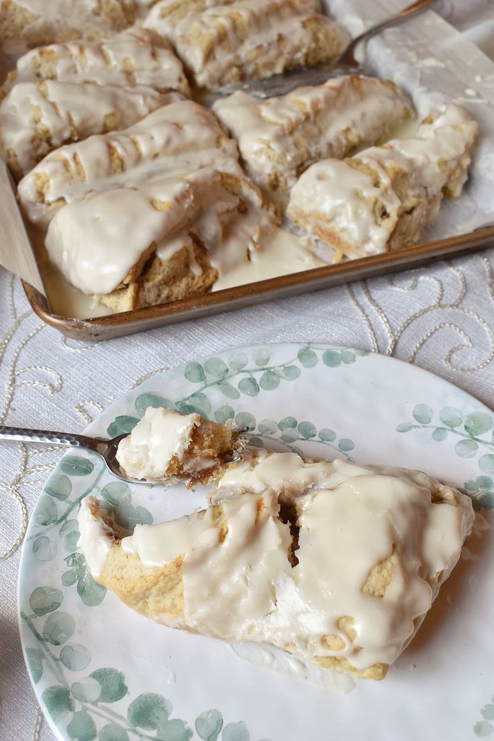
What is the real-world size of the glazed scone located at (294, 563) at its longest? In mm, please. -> 130 mm
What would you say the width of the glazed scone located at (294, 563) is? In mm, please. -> 72 mm
